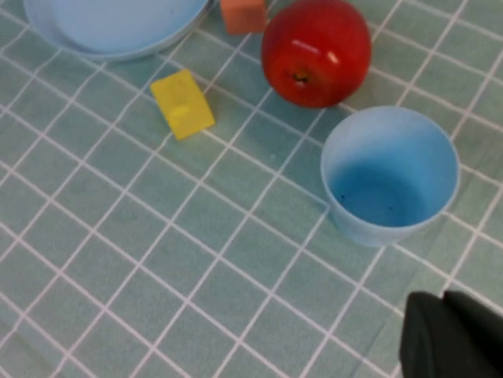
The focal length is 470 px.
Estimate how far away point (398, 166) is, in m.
0.338
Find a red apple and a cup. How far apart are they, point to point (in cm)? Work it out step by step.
Red apple: at (317, 46), depth ≈ 33.8 cm
Cup: at (390, 161), depth ≈ 33.9 cm
Difference across the image ≈ 9.7 cm
Depth difference = 33.9 - 33.8 = 0.1 cm
Total distance = sqrt(difference across the image^2 + depth difference^2) = sqrt(9.7^2 + 0.1^2) = 9.7 cm
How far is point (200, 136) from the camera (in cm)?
40.5
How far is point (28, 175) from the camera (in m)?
0.411
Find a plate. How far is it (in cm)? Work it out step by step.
Location: (95, 29)
Edge pixels: (35, 30), (189, 30)
Size in pixels = 189 - 35 = 154 px
Real size ≈ 14.1 cm
Distance from the camera = focal length * real size / size in pixels = 470 * 14.1 / 154 = 43.0 cm
